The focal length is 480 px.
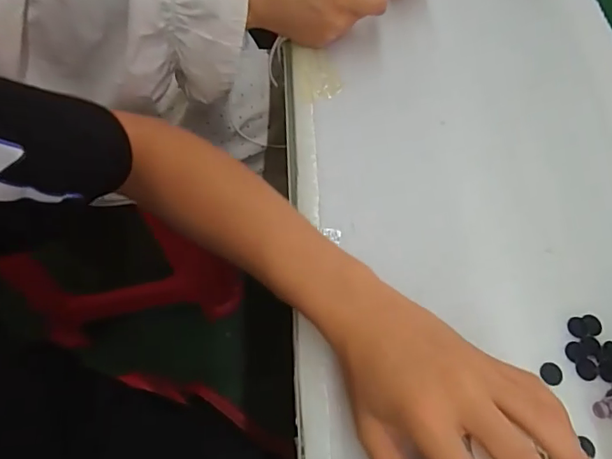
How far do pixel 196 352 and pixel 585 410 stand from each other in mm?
662

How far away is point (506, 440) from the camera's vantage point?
0.703 feet

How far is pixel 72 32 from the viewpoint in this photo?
1.277ft

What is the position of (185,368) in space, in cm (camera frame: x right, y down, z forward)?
(-20.2, 23.5, 83.0)

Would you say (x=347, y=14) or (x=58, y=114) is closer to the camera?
(x=58, y=114)

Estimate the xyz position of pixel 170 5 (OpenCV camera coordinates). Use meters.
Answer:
(-0.106, -0.177, 0.388)

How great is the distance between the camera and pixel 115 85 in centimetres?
40.3

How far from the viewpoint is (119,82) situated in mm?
402

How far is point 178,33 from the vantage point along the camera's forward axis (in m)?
0.401

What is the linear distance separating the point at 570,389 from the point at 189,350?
662 mm

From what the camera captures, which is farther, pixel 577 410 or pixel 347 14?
pixel 347 14

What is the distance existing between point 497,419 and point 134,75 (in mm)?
360

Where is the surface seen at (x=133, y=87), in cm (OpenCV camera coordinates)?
(-14.1, -11.7, 40.9)

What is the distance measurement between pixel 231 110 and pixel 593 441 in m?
0.477

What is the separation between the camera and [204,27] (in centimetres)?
39.1

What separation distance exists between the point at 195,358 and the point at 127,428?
0.385m

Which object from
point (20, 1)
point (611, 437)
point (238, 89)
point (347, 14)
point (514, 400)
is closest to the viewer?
point (514, 400)

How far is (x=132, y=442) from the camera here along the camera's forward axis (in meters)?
0.457

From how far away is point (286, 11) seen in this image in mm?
410

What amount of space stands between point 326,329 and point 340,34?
0.278 metres

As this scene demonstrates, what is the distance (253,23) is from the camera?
43.0cm

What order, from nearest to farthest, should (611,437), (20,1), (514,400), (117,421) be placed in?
(514,400)
(611,437)
(20,1)
(117,421)

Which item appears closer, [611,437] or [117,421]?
[611,437]
